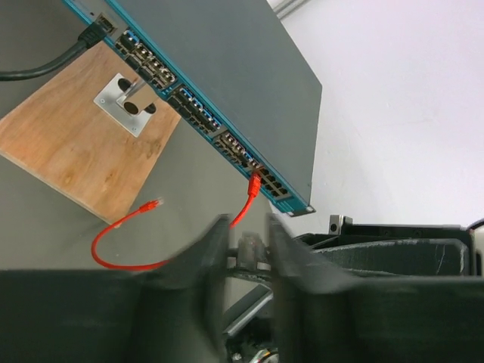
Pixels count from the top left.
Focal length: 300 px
Q: Robot, how far are your fingertips from the wooden board located at (57,135)? In centimeters, please.
A: around 43.9 centimetres
